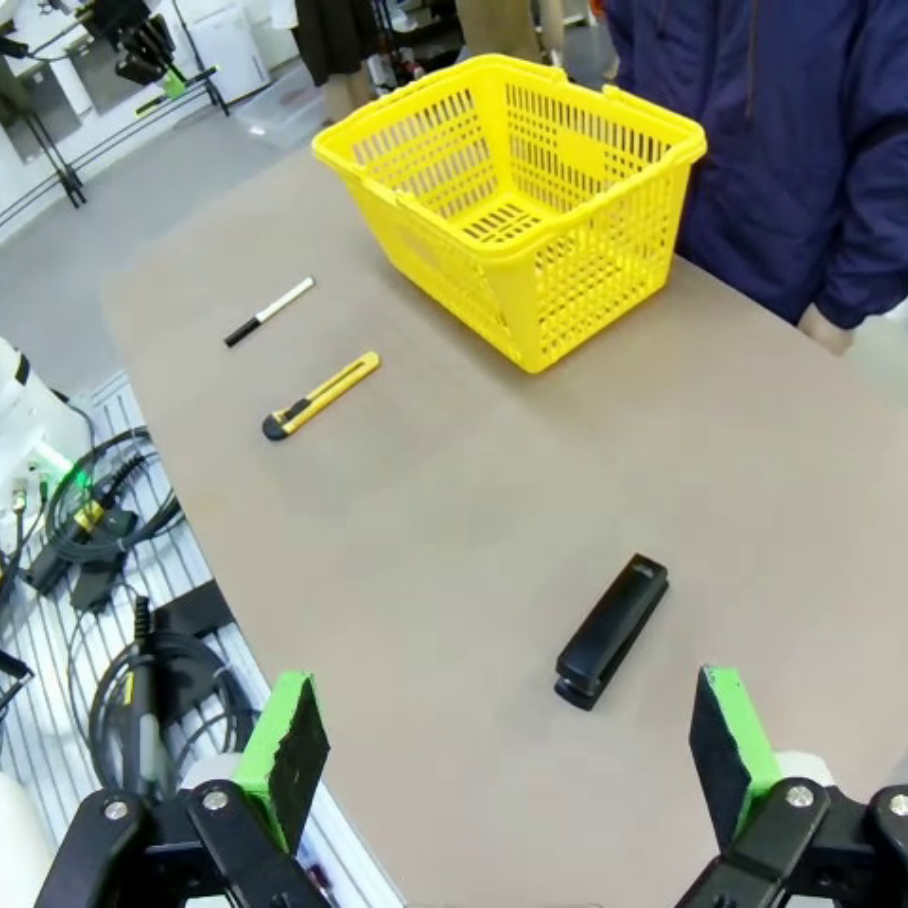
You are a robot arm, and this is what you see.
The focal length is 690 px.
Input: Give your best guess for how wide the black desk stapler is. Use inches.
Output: 1.4 in
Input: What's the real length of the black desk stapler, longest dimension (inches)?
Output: 4.7 in
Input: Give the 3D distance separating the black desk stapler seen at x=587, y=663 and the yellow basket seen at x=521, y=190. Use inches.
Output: 24.0 in
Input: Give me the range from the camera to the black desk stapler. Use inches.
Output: 18.0 in
